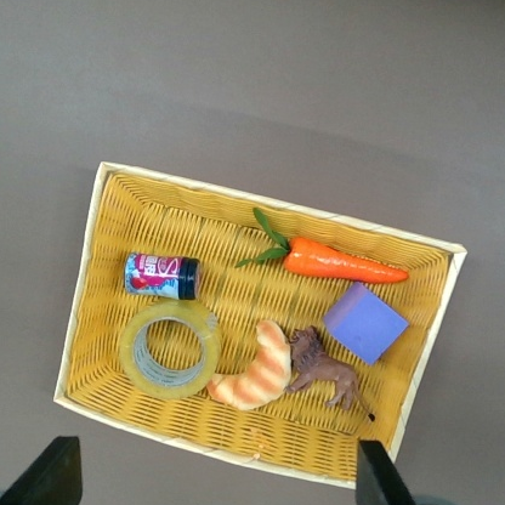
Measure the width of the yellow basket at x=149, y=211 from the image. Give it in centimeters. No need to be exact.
38cm
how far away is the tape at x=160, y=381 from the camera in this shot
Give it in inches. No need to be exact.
21in
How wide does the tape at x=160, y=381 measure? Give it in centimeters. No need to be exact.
11cm
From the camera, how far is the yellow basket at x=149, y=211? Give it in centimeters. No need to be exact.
55cm
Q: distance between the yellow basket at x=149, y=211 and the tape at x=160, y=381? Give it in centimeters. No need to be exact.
20cm
